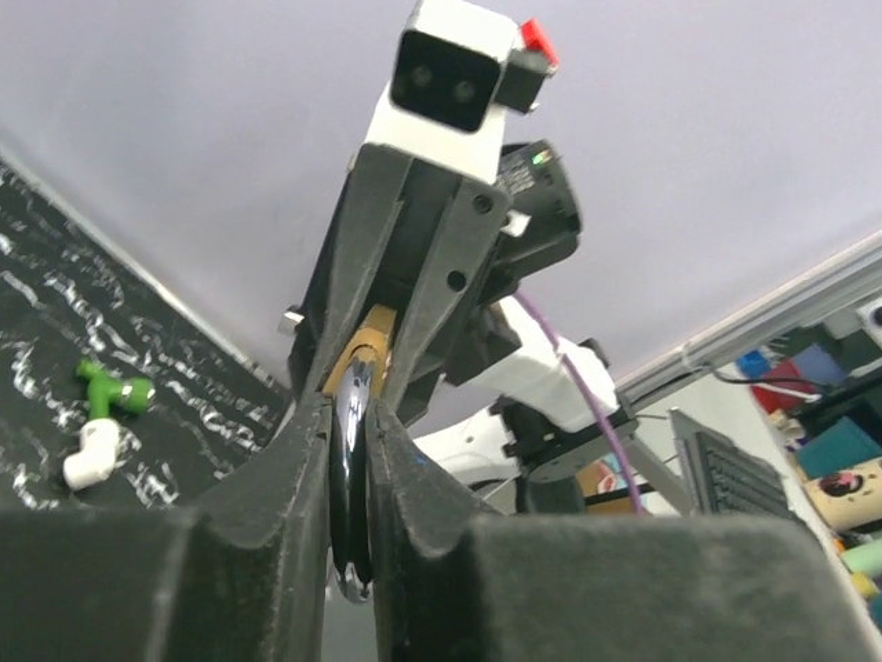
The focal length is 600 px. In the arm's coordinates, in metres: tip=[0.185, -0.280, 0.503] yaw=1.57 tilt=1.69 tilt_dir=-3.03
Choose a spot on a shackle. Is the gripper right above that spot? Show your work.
Shackle: at (349, 476)
Spot straight below the gripper: (346, 407)
Offset right in the image ≈ -0.005 m
Offset up in the image ≈ -0.026 m
Image right, in the arm's axes = (cos(yaw), sin(yaw)) = (cos(1.57), sin(1.57)) = (0.001, 1.000)
Image up, in the arm's axes = (-sin(yaw), cos(yaw)) = (-1.000, 0.001)
Move = offset right × image right + offset up × image up = -0.005 × (0.001, 1.000) + (-0.026) × (-1.000, 0.001) = (0.026, -0.005) m
Goal = tip + move = (0.185, -0.280) + (0.026, -0.005) = (0.211, -0.285) m
Distance to move = √(0.026² + (-0.005)²) = 0.026 m
Lined up (within 0.02 m)? 0.026 ≥ 0.02, so no
